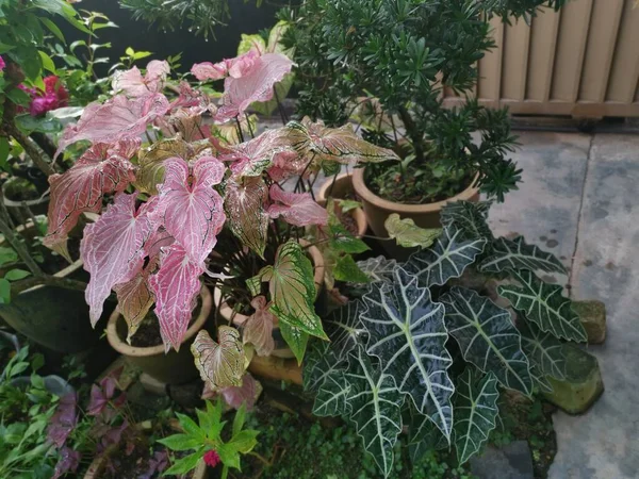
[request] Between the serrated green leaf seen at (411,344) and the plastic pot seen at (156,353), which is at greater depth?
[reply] The plastic pot
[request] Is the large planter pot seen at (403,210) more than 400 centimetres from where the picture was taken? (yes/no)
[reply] No
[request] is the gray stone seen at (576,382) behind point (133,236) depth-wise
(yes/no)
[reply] Yes
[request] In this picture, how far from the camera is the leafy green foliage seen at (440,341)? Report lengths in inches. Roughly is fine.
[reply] 54 inches
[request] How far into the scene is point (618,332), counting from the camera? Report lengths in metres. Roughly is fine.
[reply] 1.72 metres
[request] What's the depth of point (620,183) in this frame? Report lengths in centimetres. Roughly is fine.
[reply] 212 centimetres
